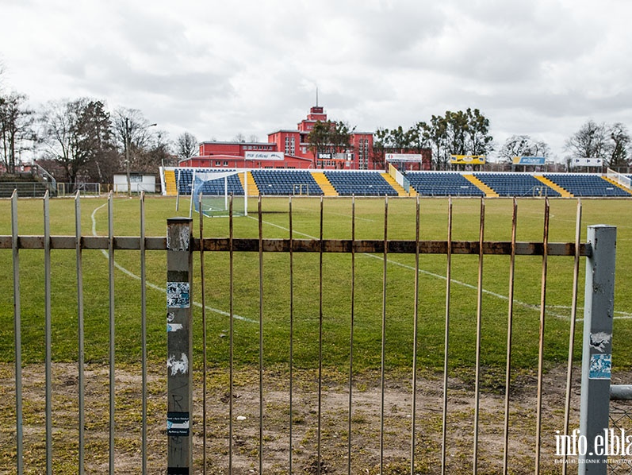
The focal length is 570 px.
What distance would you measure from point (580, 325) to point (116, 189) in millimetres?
50872

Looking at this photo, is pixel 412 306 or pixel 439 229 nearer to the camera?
pixel 412 306

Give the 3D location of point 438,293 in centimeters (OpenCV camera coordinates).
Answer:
(214, 97, 997)

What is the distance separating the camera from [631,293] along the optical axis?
10.1 meters

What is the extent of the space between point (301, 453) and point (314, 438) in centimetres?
28

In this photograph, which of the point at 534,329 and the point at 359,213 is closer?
the point at 534,329

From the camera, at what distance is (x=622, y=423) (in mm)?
4860

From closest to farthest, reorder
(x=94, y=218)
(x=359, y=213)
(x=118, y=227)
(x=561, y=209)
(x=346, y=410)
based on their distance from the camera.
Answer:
(x=346, y=410) → (x=118, y=227) → (x=94, y=218) → (x=359, y=213) → (x=561, y=209)

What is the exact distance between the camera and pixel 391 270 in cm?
1243

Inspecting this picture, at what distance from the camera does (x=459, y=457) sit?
13.8 ft

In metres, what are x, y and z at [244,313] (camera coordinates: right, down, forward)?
(-1.06, 1.12, 8.52)

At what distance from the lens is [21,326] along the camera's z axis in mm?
7492

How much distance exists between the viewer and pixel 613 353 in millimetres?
6681

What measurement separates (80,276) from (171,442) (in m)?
1.03

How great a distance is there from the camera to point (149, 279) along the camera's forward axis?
1129 centimetres

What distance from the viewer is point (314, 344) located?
23.0 ft

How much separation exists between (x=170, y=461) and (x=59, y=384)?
2991mm

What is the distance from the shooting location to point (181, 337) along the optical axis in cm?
310

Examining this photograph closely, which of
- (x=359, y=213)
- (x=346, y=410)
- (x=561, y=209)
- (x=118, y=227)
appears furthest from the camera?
(x=561, y=209)

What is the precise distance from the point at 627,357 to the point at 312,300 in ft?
15.2

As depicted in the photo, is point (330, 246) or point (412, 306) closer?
point (330, 246)

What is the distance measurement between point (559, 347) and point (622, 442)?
3.00 m

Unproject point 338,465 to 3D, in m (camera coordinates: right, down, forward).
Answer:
(0.16, 1.61, 4.05)
